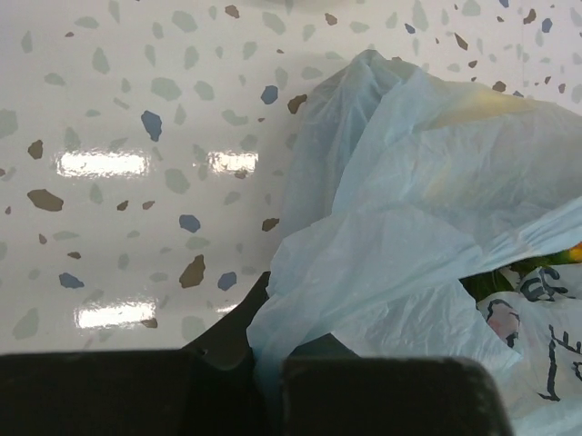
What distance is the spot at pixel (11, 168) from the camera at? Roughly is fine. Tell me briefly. 0.22 m, roughly.
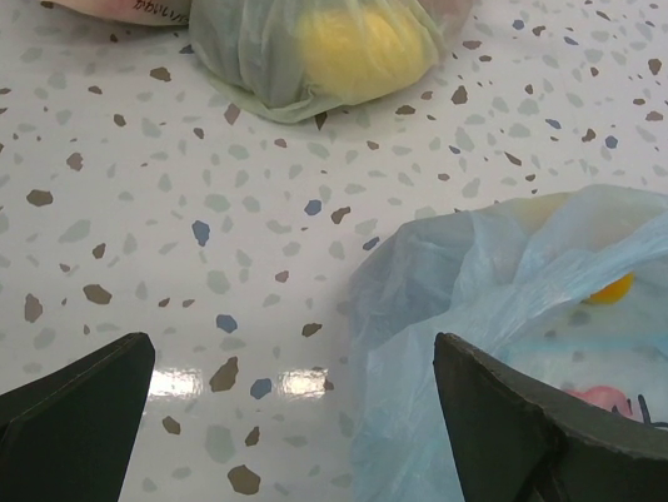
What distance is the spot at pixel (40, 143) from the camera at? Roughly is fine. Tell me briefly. 0.37 m, roughly.
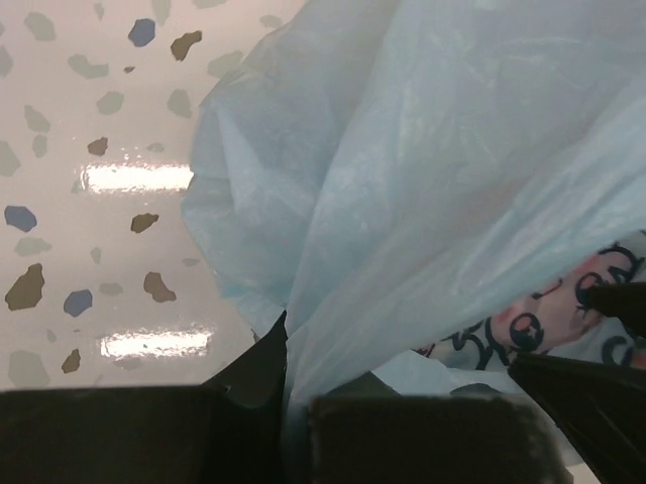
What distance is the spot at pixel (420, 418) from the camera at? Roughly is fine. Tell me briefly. 0.03 m, roughly.
